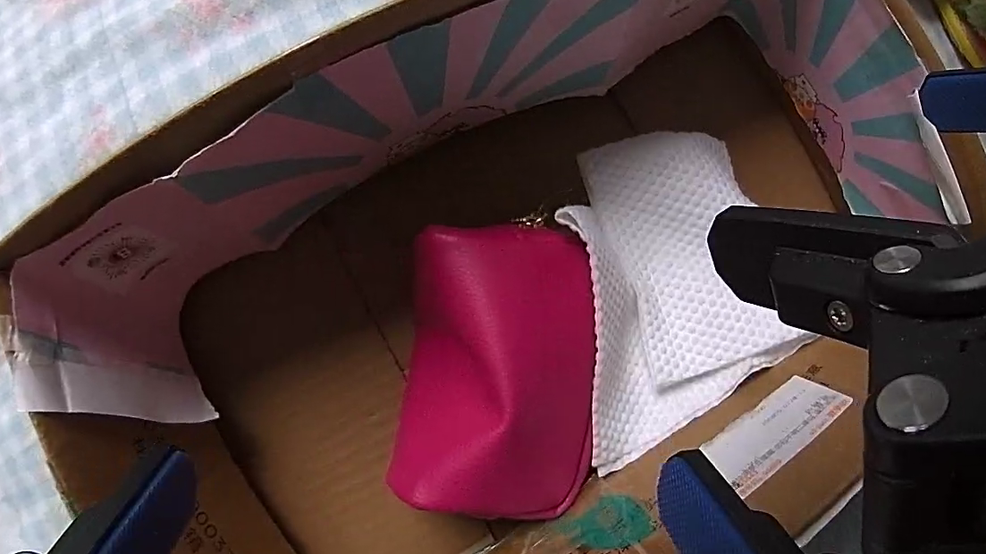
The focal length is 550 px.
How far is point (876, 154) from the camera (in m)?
0.173
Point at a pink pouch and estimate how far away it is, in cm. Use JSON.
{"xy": [496, 419], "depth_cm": 16.1}
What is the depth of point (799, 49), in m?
0.187
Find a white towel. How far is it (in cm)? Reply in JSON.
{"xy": [679, 342], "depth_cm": 19.0}
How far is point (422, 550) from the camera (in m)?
0.204
